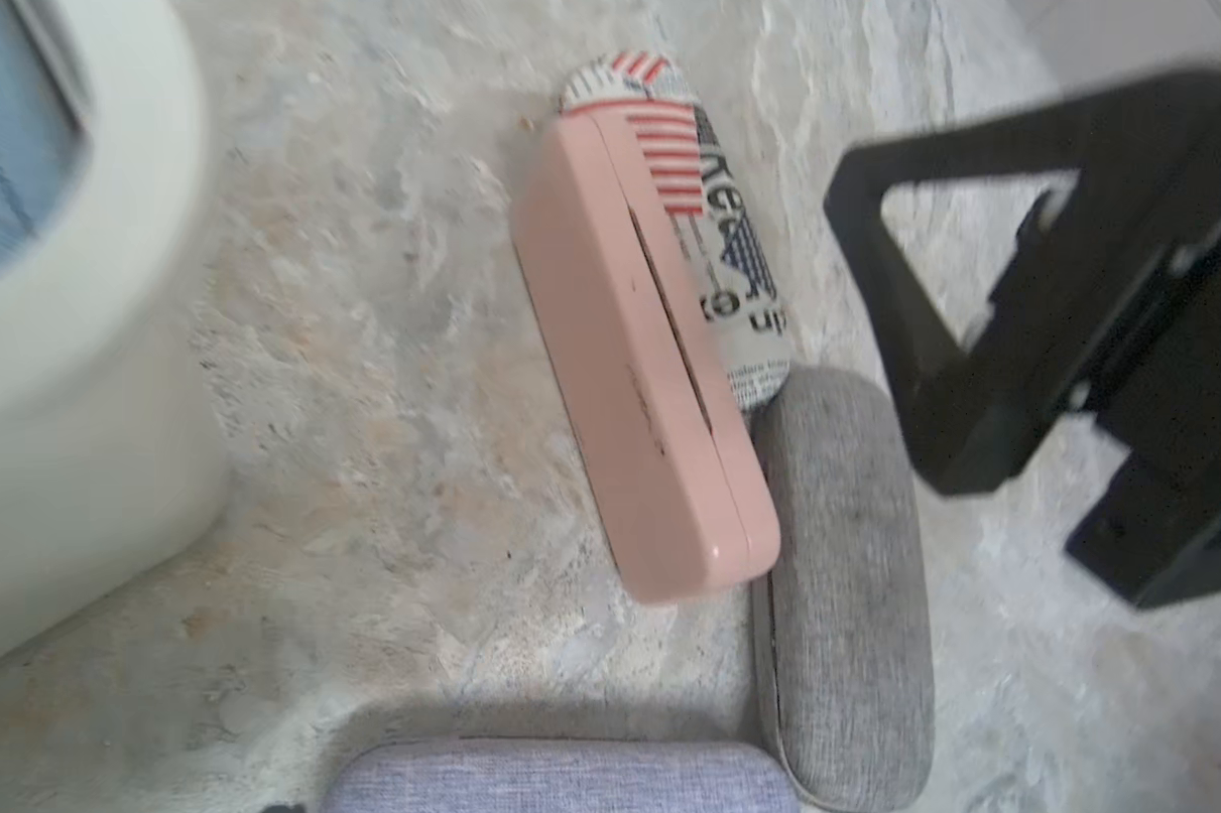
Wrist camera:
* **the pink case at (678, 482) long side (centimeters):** 16
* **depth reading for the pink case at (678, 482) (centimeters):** 21
